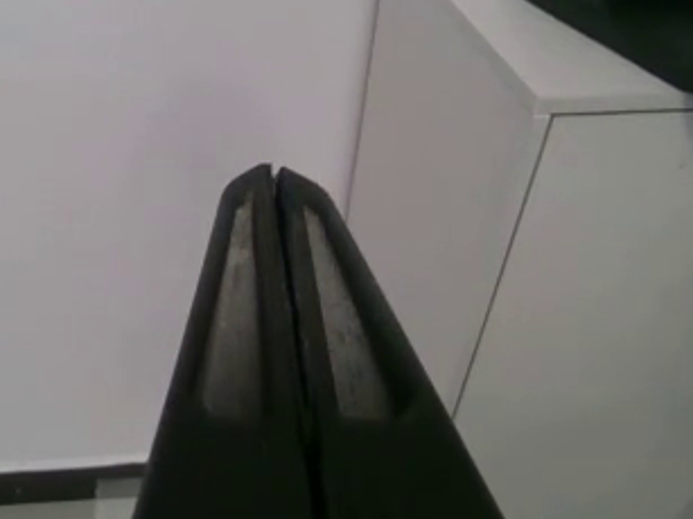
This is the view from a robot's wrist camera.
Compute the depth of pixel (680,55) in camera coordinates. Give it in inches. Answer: roughly 16.0in
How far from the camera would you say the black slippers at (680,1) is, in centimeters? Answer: roughly 44.8cm
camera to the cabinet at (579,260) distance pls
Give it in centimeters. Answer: roughly 45.4cm
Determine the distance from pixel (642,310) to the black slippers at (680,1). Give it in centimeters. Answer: roughly 18.7cm
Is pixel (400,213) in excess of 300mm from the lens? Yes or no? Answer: yes
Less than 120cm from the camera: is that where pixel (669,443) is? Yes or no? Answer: yes
